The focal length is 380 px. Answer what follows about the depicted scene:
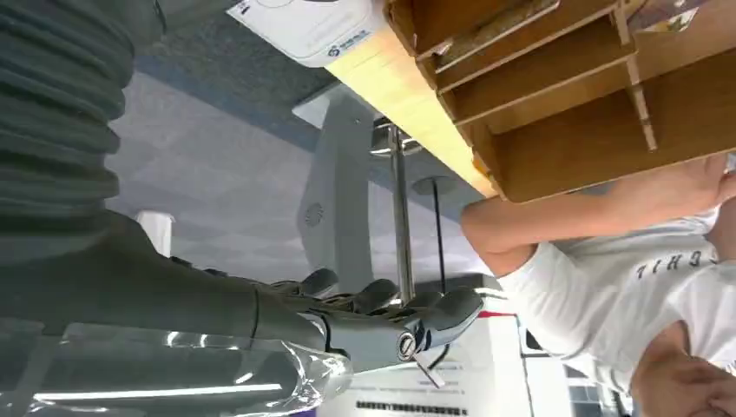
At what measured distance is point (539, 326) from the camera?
2.269ft

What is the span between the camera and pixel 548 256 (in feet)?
2.151

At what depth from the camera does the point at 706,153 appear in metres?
0.205
